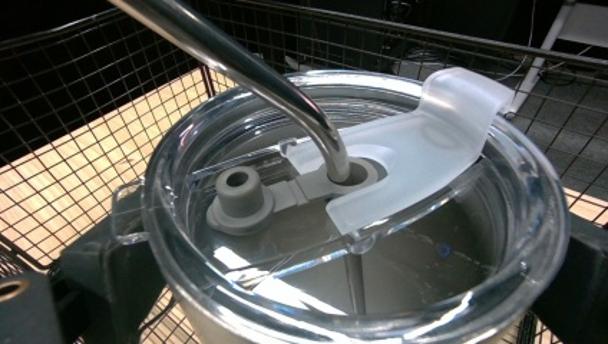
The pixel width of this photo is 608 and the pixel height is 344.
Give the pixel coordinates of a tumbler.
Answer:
(359, 287)

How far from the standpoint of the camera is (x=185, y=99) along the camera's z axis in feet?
1.467

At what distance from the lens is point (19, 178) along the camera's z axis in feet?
1.105

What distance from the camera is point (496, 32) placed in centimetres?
145.3

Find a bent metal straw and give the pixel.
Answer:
[237,59]

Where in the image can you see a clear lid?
[504,237]

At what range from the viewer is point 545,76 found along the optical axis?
1.659 m

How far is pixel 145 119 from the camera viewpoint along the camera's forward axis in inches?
16.59
